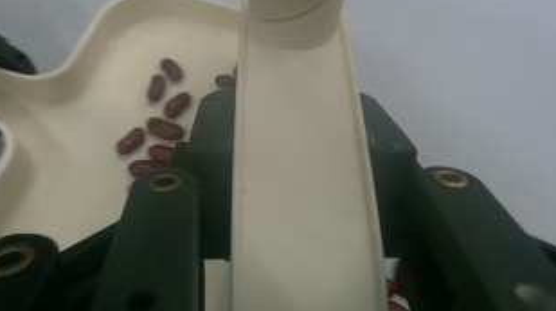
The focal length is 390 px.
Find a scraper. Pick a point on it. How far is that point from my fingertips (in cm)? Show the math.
Where the fingertips would meet: pixel (287, 146), depth ~ 11.2 cm
Scraper: pixel (299, 178), depth ~ 7.5 cm
Ahead = object depth - fingertip depth = 7.5 - 11.2 = -3.7 cm
Right of the fingertips ~ -0.1 cm
Down from the fingertips ~ 0.4 cm
Total distance = sqrt(ahead**2 + right**2 + down**2) = sqrt((-3.7)**2 + (-0.1)**2 + 0.4**2) = 3.7 cm
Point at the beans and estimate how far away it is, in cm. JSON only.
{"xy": [164, 128], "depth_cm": 18.1}
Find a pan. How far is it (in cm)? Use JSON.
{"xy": [56, 133], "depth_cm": 17.9}
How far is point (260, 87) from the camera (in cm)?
8.7
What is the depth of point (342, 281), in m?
0.064
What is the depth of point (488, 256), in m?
0.056
